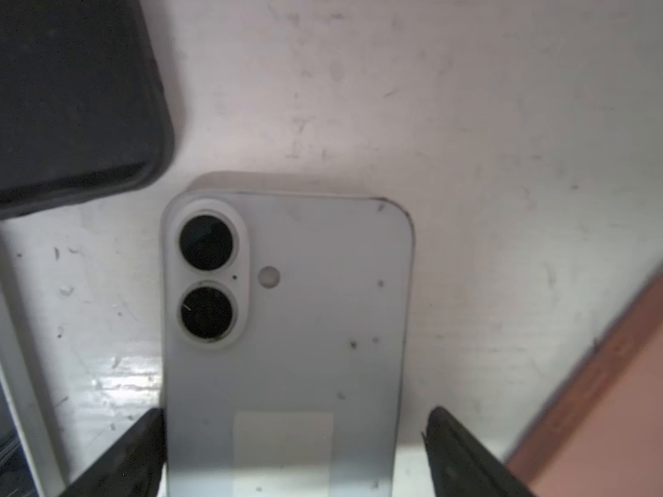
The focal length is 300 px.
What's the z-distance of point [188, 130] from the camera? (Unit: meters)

0.079m.

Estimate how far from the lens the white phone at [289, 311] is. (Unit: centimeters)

8.2cm.

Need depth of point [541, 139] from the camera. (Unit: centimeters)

9.9cm.

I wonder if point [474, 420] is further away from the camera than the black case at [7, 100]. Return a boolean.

True

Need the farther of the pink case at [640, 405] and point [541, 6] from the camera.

The pink case at [640, 405].

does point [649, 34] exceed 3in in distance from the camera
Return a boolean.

True

